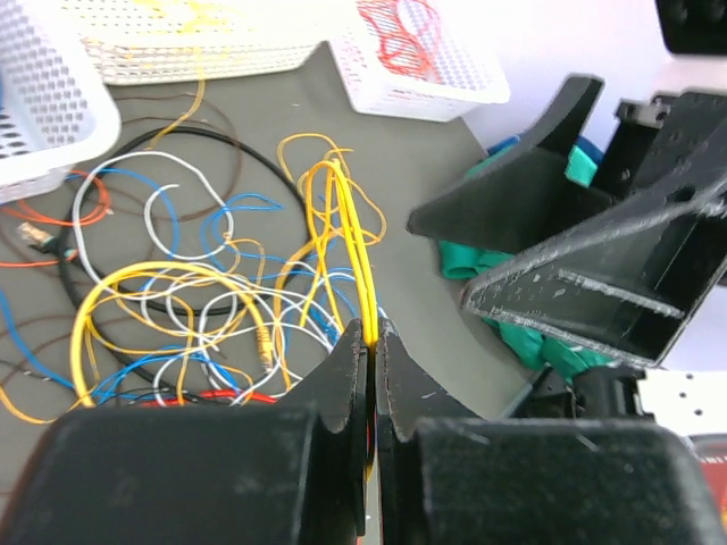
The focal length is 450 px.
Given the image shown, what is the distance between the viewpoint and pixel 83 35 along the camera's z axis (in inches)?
14.47

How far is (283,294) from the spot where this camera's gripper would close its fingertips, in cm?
32.5

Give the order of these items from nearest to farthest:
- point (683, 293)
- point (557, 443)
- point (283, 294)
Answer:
point (557, 443) < point (683, 293) < point (283, 294)

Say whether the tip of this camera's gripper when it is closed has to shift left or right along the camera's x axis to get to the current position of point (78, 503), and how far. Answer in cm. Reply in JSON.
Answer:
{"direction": "left", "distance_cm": 2.1}

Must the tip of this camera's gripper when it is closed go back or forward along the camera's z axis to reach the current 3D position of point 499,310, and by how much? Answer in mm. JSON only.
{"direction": "forward", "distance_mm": 20}

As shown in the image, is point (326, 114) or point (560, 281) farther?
point (326, 114)

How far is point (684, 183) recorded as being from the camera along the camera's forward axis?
0.151 m

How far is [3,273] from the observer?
345mm

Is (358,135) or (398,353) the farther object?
(358,135)

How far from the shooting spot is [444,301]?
0.580 m

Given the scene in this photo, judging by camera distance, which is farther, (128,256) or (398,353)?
(128,256)

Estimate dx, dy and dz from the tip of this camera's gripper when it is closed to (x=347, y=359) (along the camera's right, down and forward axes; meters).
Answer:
(-0.006, 0.001, -0.044)

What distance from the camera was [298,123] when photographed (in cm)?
56.6

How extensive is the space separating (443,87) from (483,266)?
9.47 inches

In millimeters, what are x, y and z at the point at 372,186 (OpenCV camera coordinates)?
(4, -115, 590)

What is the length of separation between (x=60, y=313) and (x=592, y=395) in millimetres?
515

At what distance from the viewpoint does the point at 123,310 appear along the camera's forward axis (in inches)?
14.86

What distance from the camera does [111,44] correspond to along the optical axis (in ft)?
1.250

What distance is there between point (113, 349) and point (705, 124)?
0.407 m

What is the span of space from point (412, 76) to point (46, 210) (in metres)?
0.566

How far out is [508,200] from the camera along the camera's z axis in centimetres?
22.6

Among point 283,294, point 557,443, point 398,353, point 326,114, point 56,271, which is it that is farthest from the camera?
point 326,114

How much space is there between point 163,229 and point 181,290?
6.3cm

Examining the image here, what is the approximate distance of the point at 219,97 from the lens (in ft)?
1.699

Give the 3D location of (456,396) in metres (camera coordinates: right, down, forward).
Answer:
(0.104, 0.148, 0.531)

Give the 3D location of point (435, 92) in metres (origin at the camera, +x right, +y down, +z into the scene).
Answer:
(0.086, -0.234, 0.573)

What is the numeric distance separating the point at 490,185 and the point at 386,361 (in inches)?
5.78
